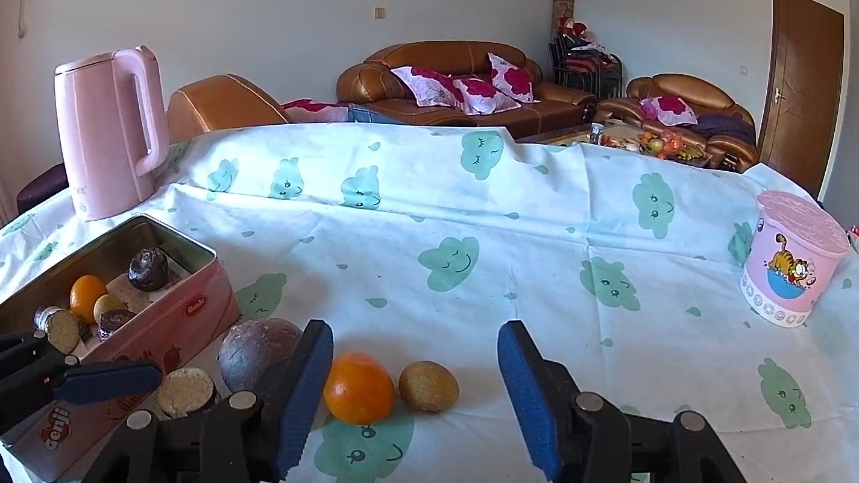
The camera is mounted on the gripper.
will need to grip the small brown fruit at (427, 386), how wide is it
1.1in
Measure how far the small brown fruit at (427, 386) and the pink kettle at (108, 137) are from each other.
18.7in
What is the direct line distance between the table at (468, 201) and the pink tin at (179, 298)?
9.9in
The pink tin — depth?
7.2in
